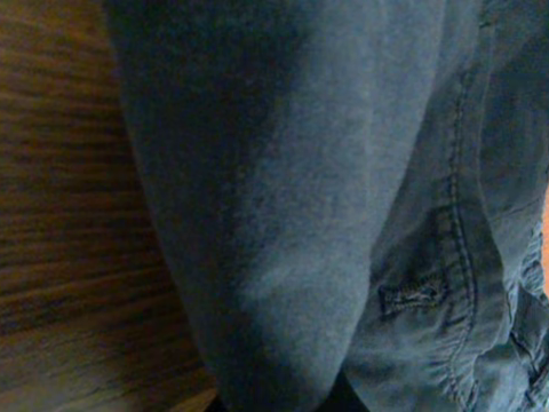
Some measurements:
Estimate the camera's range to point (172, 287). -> It's 8.6 cm away.
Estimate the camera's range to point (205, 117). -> It's 6.8 cm away.
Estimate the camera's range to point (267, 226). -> It's 7.3 cm away.
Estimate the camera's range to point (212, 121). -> It's 6.8 cm away.
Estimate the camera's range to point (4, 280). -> It's 6.5 cm away.
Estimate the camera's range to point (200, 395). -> It's 9.8 cm away.
